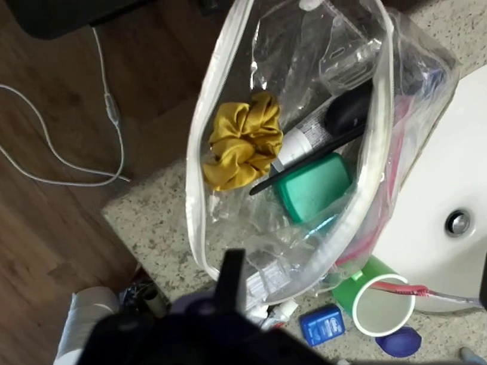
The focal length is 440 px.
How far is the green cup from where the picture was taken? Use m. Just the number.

0.502

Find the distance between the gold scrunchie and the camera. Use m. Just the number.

0.390

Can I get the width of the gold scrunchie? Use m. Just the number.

0.061

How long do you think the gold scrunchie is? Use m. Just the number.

0.086

